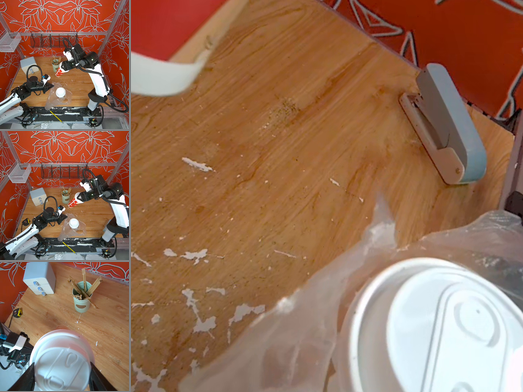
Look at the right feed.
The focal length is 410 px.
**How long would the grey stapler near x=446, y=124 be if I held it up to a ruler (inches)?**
5.9 in, roughly.

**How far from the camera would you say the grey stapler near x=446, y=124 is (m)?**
I'd say 0.510 m.

